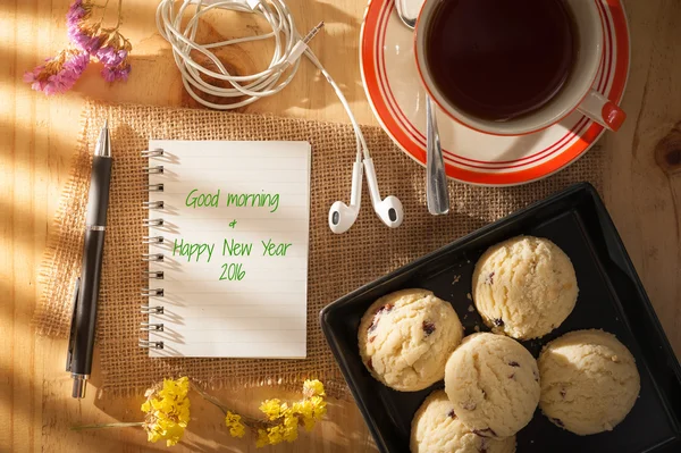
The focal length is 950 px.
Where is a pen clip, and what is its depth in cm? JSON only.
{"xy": [73, 326], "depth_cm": 49.2}
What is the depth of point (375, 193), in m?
0.485
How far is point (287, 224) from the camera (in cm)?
49.5
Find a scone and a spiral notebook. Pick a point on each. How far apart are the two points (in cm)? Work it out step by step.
Scone: pixel (409, 338), depth: about 45.5 cm
Spiral notebook: pixel (226, 248), depth: about 49.4 cm
Difference in the image plane: about 10.2 cm
Depth difference = 49.4 - 45.5 = 3.9 cm
Distance = sqrt(difference in the image plane^2 + depth difference^2) = sqrt(10.2^2 + 3.9^2) = 10.9 cm
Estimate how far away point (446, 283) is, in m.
0.478
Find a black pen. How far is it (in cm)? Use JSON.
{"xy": [91, 269], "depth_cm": 48.8}
